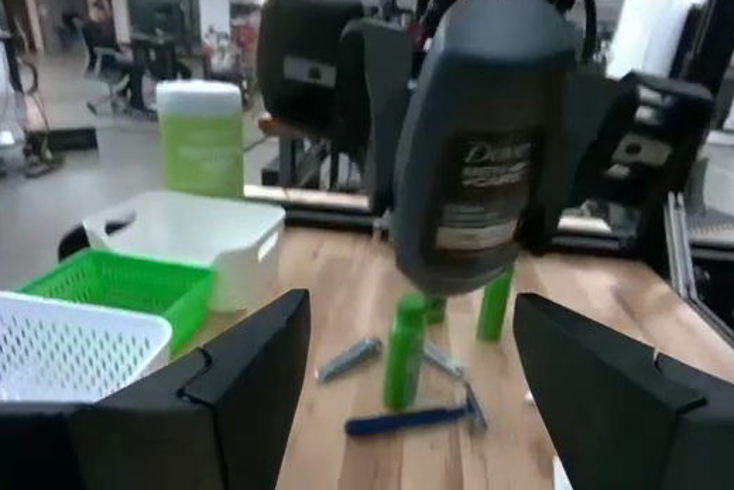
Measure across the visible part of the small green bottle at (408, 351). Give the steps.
Actual size ≈ 2.9 cm
Endpoints: (387, 349), (422, 353)
Size in pixels = √((422 - 387)² + (353 - 349)²) = 35 px
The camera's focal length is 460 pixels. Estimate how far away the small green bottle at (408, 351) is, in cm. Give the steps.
Depth = focal length · actual size / size in pixels = 460 · 2.9 / 35 = 38.1 cm
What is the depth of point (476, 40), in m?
0.101
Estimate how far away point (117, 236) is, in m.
0.537
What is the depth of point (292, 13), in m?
0.187
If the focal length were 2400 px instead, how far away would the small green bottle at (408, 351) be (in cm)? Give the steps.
Depth = focal length · actual size / size in pixels = 2400 · 2.9 / 35 = 198.9 cm
